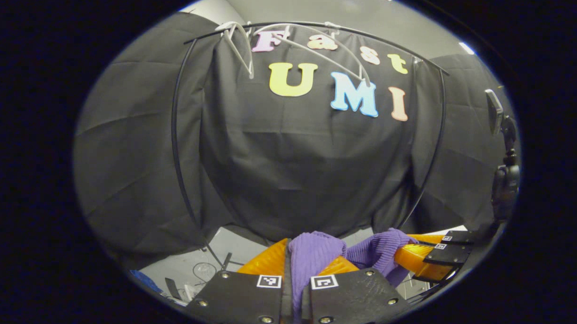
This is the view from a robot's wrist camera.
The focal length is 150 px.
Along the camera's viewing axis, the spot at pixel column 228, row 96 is 810 millimeters out.
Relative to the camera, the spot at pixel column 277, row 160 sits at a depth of 865 millimeters.
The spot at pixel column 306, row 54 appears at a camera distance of 810 millimeters.
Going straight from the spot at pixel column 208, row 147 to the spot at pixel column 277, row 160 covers 479 millimeters.
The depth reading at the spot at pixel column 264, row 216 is 1010 millimeters.
